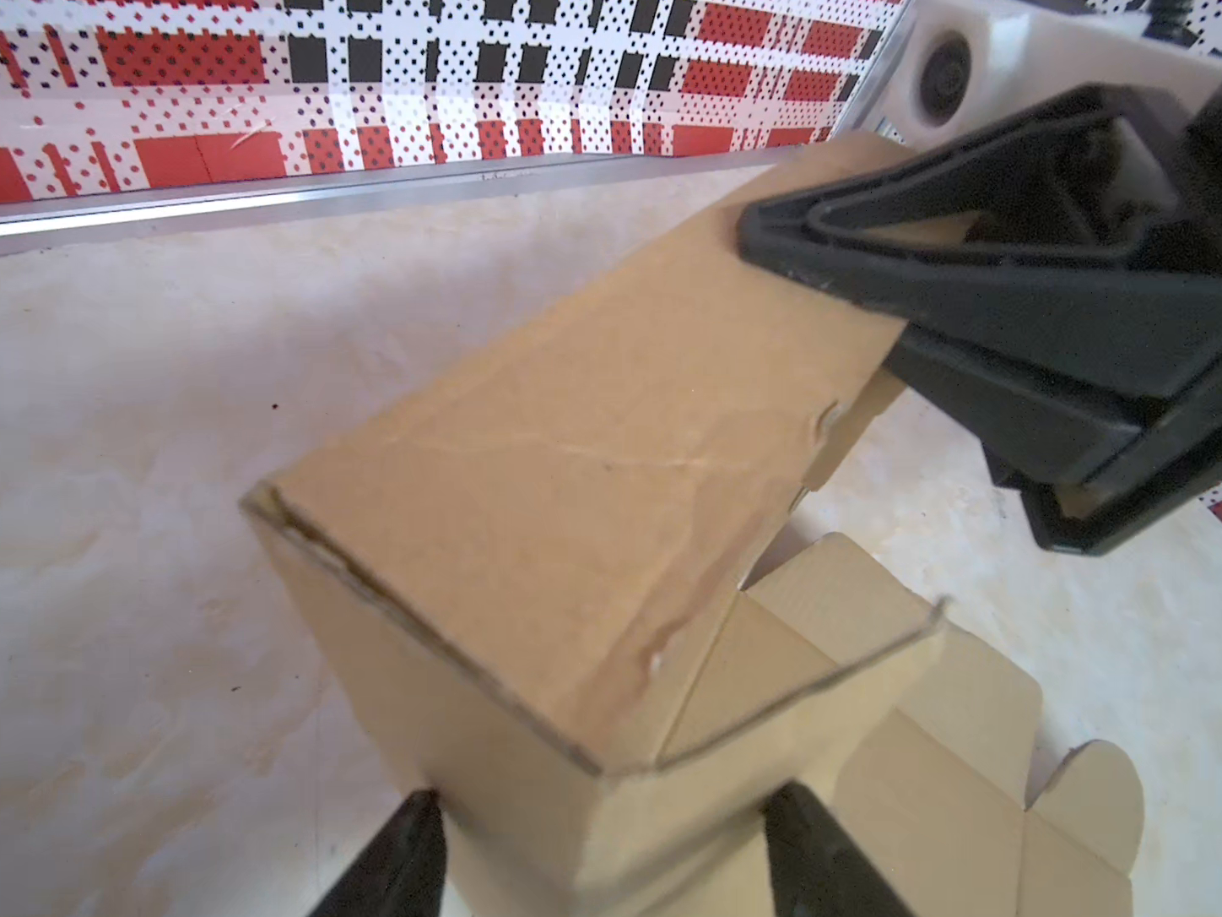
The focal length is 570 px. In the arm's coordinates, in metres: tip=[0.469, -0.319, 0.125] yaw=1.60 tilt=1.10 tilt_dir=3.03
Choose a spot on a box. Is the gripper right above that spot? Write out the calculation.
Box: at (513, 546)
Where the gripper would land: (503, 876)
Offset right in the image ≈ -0.022 m
Offset up in the image ≈ 0.023 m
Image right, in the arm's axes = (cos(yaw), sin(yaw)) = (cos(1.60), sin(1.60)) = (-0.029, 1.000)
Image up, in the arm's axes = (-sin(yaw), cos(yaw)) = (-1.000, -0.029)
Move = offset right × image right + offset up × image up = -0.022 × (-0.029, 1.000) + 0.023 × (-1.000, -0.029) = (-0.022, -0.023) m
Goal = tip + move = (0.469, -0.319) + (-0.022, -0.023) = (0.447, -0.342) m
Length of the move = √((-0.022)² + (-0.023)²) = 0.032 m
Lined up (within 0.02 m)? 0.032 ≥ 0.02, so no
